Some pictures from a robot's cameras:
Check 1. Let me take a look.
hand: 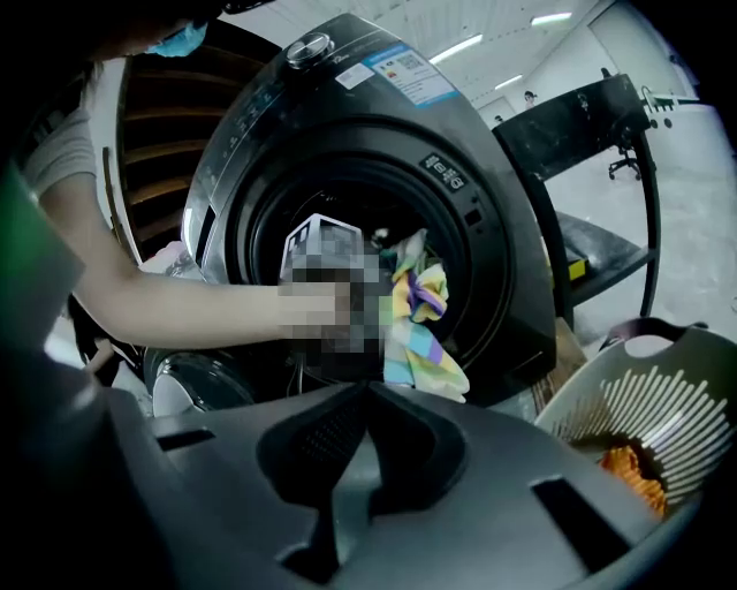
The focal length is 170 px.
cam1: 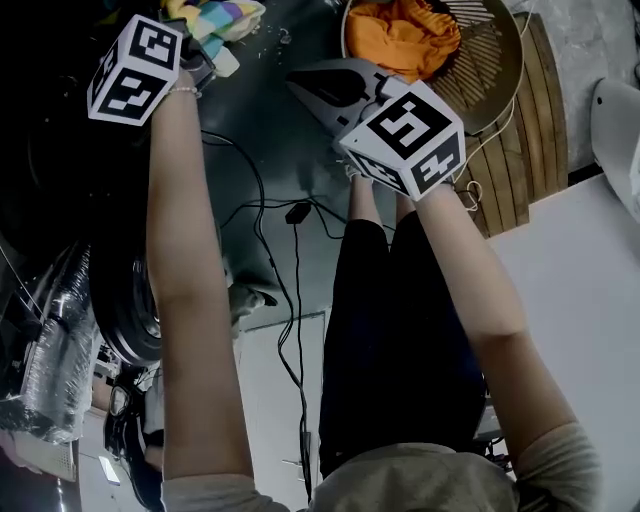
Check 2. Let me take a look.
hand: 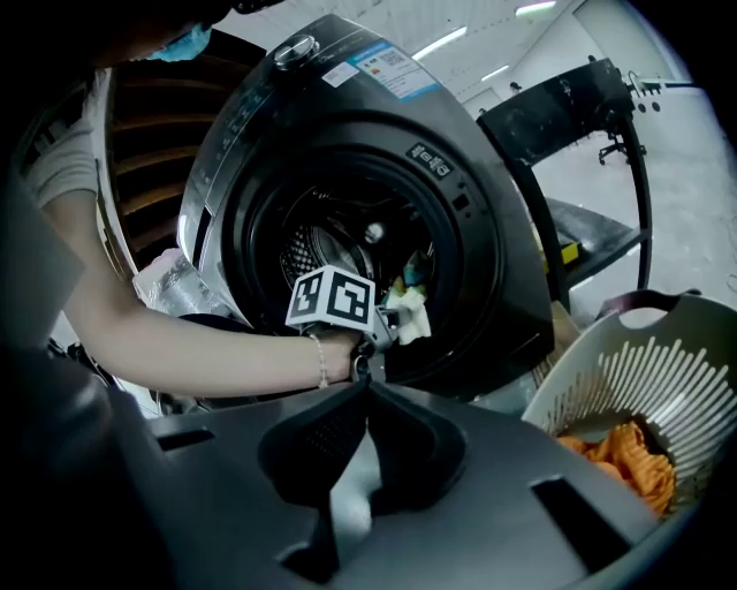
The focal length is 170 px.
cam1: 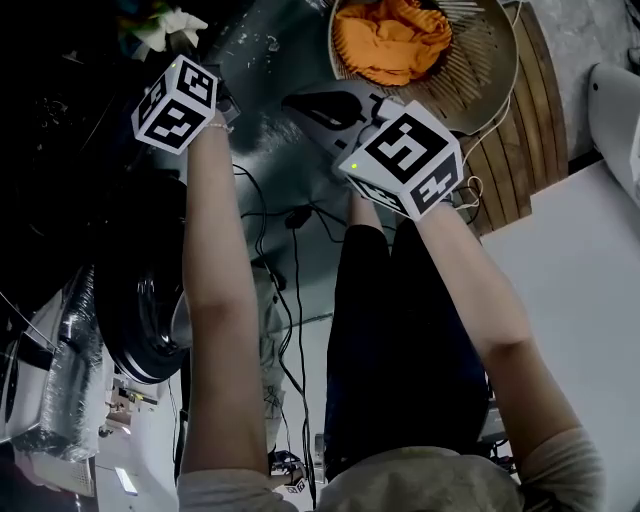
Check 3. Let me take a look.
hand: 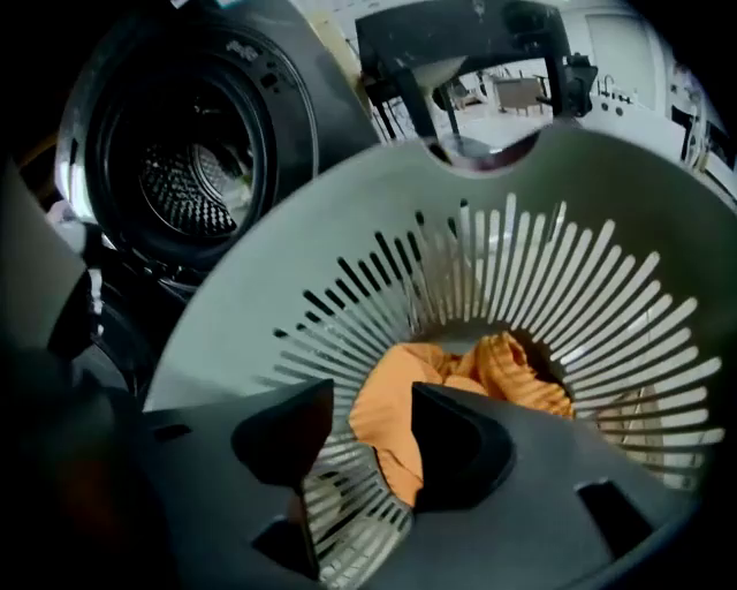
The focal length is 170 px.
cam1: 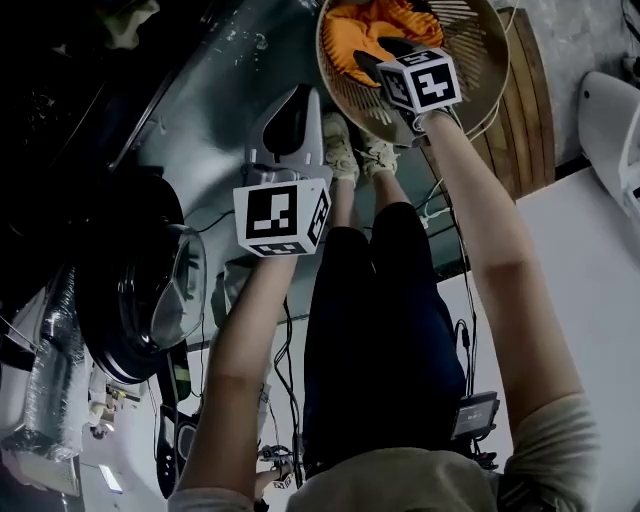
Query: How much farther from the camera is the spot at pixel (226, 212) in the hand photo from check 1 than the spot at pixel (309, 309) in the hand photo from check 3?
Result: 7.3 cm.
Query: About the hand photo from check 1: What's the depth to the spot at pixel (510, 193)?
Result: 16.3 cm.
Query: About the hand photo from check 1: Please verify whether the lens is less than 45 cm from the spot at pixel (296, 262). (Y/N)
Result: Y.
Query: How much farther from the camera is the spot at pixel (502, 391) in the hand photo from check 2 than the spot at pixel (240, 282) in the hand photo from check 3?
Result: 25.8 cm.
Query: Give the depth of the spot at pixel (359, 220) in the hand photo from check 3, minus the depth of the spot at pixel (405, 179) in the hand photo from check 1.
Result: -5.2 cm.
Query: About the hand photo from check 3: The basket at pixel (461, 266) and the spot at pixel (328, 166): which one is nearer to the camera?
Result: The basket at pixel (461, 266).
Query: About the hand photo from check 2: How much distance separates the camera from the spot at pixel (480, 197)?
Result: 18.7 cm.
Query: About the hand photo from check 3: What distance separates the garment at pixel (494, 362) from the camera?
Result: 15.7 cm.
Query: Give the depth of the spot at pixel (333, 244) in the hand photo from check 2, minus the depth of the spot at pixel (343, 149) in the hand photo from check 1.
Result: 52.5 cm.
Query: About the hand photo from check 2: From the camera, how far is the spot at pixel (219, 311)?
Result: 62.9 cm.
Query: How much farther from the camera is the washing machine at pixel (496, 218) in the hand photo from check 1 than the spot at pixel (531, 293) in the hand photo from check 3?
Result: 2.9 cm.
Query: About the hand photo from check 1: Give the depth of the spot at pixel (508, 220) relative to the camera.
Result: 17.8 cm.
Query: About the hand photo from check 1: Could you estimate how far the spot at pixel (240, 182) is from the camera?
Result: 19.7 cm.
